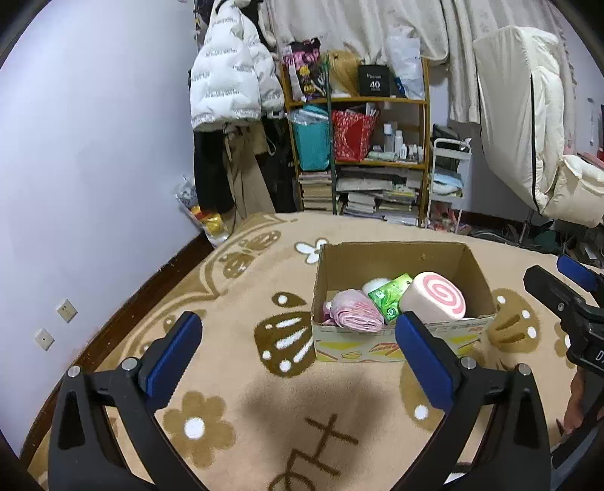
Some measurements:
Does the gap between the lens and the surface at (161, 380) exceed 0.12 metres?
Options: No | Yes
No
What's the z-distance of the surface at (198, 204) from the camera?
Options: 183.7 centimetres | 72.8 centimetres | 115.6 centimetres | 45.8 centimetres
115.6 centimetres
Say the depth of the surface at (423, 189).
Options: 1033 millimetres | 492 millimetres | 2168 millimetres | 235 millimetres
1033 millimetres
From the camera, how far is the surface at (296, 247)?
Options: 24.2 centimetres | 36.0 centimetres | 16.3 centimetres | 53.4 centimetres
53.4 centimetres
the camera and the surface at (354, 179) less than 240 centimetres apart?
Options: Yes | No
Yes
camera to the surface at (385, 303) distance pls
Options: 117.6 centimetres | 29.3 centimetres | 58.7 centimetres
29.3 centimetres
